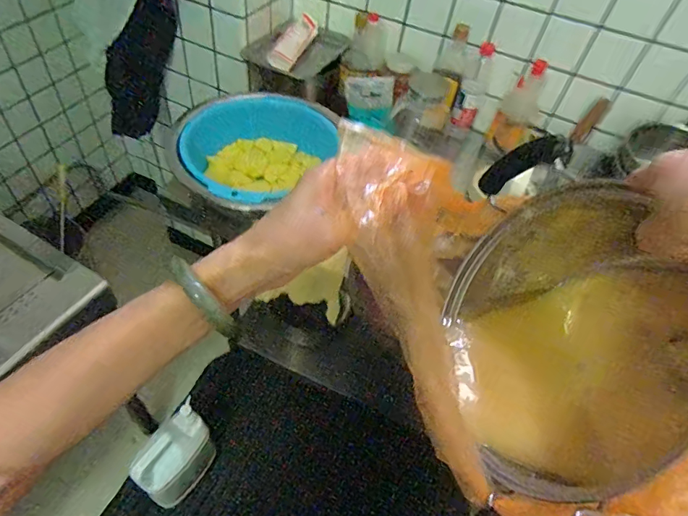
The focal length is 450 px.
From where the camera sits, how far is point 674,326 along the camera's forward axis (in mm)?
413

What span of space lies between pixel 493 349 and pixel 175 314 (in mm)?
342

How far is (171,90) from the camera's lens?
1239mm

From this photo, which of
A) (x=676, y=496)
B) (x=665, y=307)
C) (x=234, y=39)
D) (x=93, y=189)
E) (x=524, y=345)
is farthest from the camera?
(x=93, y=189)

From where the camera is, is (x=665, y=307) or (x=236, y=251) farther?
(x=665, y=307)

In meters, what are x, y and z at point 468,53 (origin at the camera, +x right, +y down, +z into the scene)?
(0.287, -0.473, 1.073)

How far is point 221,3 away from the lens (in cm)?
105.6

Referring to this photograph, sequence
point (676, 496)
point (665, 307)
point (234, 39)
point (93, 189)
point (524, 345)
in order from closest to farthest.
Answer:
point (676, 496) → point (665, 307) → point (524, 345) → point (234, 39) → point (93, 189)

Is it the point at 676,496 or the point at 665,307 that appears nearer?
the point at 676,496

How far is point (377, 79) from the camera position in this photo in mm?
1065

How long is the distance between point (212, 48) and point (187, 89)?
0.155 metres

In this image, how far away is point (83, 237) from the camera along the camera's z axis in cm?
159.5

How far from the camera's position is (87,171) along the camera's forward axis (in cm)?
154.4

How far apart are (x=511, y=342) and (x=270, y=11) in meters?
1.010

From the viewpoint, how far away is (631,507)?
0.906 feet

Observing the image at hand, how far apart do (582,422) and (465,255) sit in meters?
0.186

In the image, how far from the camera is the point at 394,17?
43.74 inches

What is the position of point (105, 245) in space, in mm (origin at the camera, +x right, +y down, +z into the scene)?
(-889, -43, 1629)

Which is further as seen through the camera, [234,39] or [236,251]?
[234,39]

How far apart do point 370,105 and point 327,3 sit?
33.3 centimetres

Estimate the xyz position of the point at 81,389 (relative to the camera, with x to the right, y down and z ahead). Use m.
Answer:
(-0.171, 0.086, 0.280)

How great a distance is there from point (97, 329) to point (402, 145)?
9.07 inches

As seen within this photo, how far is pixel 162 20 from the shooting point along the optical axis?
107.0cm
